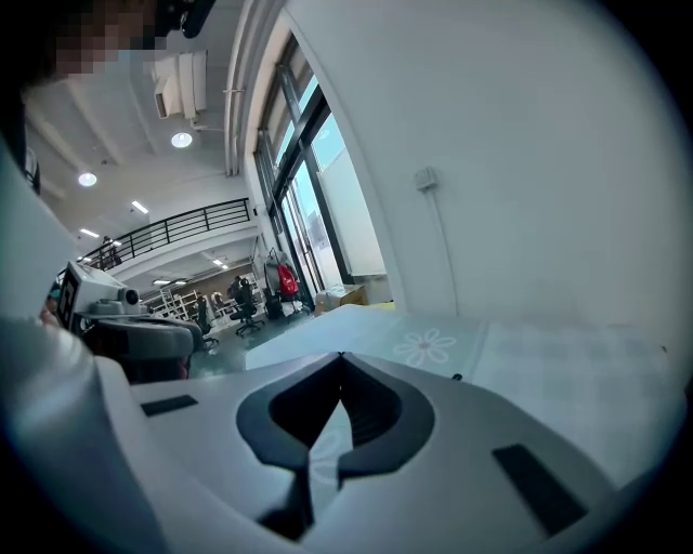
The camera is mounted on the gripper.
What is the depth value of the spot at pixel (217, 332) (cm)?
approximately 382.2cm
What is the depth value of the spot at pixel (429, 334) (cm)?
approximately 41.5cm
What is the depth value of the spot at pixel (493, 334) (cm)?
approximately 30.0cm
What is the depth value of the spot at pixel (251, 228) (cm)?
approximately 411.9cm
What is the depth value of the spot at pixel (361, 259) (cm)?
approximately 168.0cm
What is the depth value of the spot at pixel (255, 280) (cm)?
approximately 445.2cm
